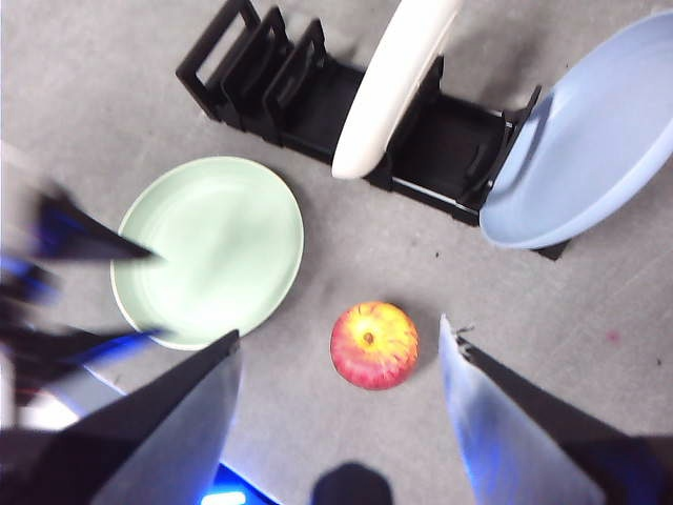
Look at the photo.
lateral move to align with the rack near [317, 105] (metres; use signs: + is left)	0.029
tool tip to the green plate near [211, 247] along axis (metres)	0.339
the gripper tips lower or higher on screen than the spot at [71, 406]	higher
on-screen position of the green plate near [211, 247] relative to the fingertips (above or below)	above
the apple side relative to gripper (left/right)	right
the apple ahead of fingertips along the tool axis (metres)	0.200
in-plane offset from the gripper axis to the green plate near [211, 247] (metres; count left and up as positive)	[0.135, -0.100]
